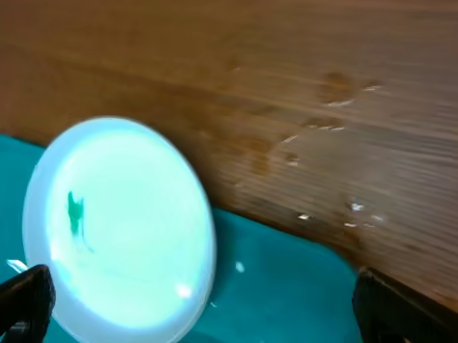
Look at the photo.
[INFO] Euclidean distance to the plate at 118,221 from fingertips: 19.3 centimetres
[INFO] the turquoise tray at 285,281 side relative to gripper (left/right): right
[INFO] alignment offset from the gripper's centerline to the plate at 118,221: 7.4 centimetres left, then 8.5 centimetres down
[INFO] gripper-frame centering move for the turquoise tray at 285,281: 5.9 centimetres right, then 9.7 centimetres down
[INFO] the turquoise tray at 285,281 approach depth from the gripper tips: 9.9 centimetres
